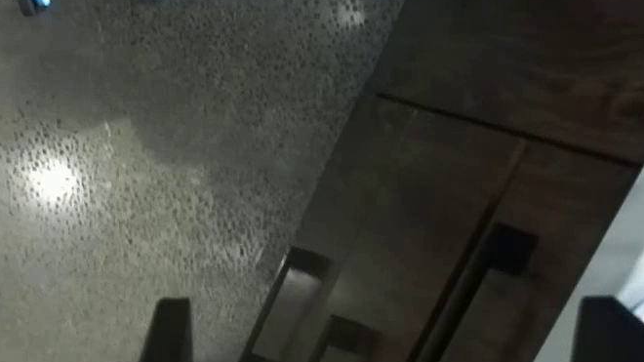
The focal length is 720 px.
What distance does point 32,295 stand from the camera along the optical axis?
124.5cm

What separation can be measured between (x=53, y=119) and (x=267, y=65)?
1.223 feet

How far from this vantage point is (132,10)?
1161 mm

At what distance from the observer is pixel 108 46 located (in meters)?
1.17

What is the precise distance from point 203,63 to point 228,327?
486 mm

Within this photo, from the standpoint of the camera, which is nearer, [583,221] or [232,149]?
[583,221]

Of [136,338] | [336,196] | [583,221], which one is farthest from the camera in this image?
[136,338]

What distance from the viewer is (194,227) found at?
126.1 centimetres

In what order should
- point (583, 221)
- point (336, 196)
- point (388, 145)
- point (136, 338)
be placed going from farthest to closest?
1. point (136, 338)
2. point (336, 196)
3. point (388, 145)
4. point (583, 221)

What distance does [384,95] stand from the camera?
108.3 cm

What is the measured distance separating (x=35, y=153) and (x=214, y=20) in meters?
0.38

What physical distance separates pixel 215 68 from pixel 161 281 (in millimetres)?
394

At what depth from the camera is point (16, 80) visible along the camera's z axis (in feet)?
3.79

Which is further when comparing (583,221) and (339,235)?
(339,235)

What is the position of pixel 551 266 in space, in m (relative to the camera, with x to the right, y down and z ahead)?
(0.162, 0.062, 0.525)

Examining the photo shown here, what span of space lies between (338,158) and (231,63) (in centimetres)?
23.9

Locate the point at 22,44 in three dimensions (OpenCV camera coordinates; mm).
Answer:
(-488, -223, 1144)

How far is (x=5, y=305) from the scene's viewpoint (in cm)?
124.2

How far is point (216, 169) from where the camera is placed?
4.077 ft

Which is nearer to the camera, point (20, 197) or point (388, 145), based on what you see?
point (388, 145)

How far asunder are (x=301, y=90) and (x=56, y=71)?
40.9 cm

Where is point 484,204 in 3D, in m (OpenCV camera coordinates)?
(0.140, 0.021, 0.643)

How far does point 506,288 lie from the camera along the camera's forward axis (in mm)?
564
